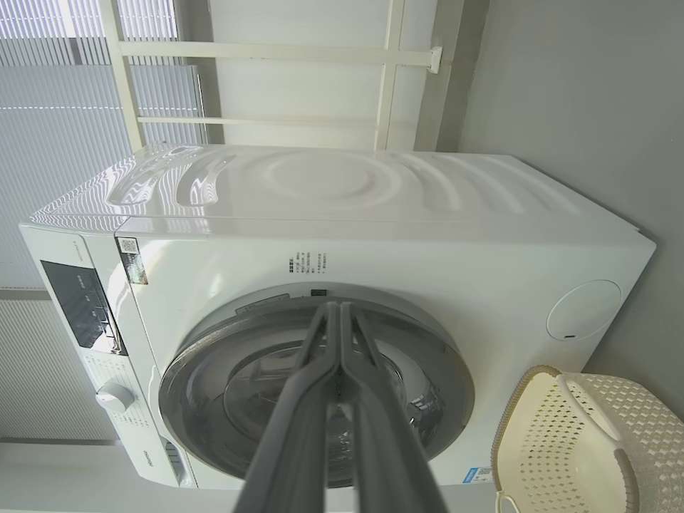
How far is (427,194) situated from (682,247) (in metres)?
0.314

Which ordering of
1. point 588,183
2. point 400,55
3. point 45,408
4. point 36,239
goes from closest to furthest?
point 36,239 < point 588,183 < point 400,55 < point 45,408

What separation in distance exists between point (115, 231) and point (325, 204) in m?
0.258

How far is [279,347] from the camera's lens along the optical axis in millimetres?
446

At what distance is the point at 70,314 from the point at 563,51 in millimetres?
912

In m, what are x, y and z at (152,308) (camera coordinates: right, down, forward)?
(-0.245, 0.067, 0.436)

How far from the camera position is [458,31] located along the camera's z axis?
899 millimetres

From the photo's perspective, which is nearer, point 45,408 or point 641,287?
point 641,287

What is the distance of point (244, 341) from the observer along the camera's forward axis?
42.2cm

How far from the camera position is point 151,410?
0.544 metres

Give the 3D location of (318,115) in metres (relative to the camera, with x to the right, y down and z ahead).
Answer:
(-0.074, -0.452, 1.106)

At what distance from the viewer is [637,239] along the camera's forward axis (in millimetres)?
435

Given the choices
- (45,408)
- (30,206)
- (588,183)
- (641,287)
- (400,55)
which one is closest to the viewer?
(641,287)

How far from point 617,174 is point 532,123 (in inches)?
9.88

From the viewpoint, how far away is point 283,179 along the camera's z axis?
0.544 meters

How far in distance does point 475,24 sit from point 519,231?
2.416ft

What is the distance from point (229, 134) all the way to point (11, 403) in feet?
6.064

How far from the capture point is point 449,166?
2.115 ft

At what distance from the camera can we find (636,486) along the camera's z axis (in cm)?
32.5

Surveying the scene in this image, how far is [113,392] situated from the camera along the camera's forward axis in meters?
0.517

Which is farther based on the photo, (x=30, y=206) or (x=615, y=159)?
(x=30, y=206)

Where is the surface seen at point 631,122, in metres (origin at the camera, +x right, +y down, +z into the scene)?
(0.411, -0.191, 0.490)

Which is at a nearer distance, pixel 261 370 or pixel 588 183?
pixel 261 370
